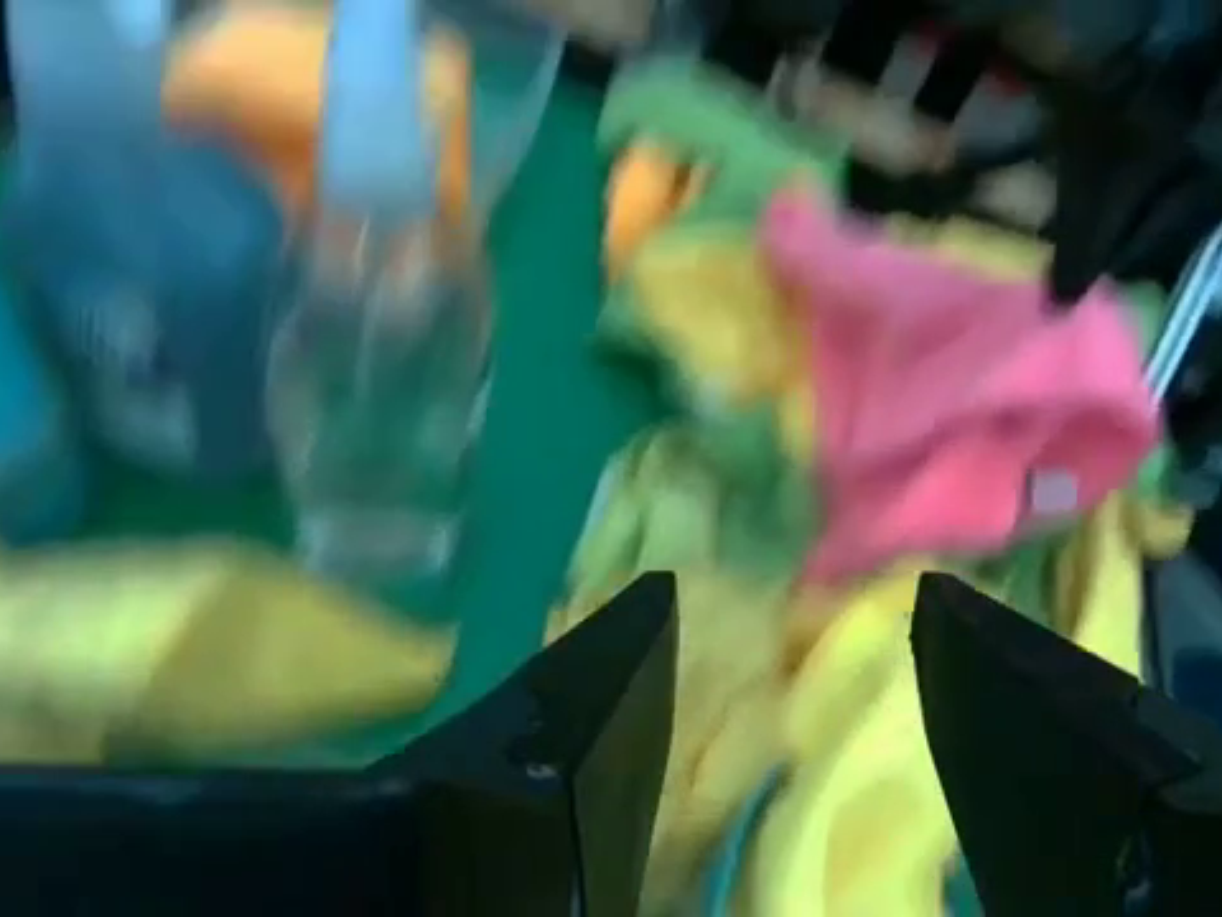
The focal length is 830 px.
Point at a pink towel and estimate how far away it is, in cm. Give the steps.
Position in the image: (986, 416)
Endpoints: (816, 384), (1136, 341)
Size in pixels = √((1136 - 816)² + (384 - 341)²) = 323 px
Real size ≈ 15.3 cm
Distance = focal length · real size / size in pixels = 830 · 15.3 / 323 = 39.3 cm
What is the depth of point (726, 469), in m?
0.39
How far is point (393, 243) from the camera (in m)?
0.23
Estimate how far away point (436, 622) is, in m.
0.37
